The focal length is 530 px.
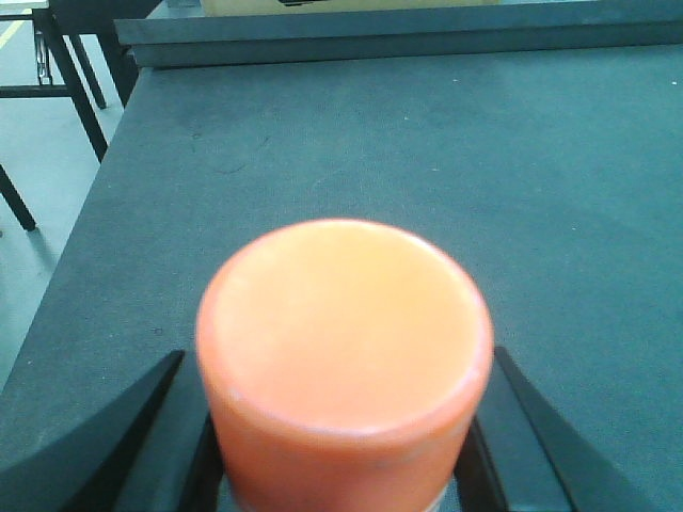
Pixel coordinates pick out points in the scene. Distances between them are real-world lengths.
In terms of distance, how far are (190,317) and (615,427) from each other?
14.82 inches

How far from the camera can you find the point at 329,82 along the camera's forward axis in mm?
802

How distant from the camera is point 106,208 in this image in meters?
0.631

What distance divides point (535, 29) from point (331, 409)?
2.882ft

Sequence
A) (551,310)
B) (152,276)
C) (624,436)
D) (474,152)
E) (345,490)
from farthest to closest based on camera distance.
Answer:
1. (474,152)
2. (152,276)
3. (551,310)
4. (624,436)
5. (345,490)

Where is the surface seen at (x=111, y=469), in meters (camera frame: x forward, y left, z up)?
(0.075, 0.031, -0.033)

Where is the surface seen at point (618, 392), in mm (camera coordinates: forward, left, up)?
(440, -237, -130)

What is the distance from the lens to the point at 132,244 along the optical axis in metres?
0.585

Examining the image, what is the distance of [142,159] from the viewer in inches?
27.35

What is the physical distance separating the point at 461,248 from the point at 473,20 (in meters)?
0.423

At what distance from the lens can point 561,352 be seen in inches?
18.42

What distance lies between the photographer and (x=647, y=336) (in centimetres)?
47.6

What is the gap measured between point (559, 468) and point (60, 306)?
54.4 cm

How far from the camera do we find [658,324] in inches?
19.08

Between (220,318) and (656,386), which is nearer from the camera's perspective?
(220,318)

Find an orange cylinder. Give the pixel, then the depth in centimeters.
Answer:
(344, 321), 8.5 centimeters

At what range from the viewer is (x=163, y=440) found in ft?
0.283

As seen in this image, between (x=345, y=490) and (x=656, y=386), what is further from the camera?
(x=656, y=386)
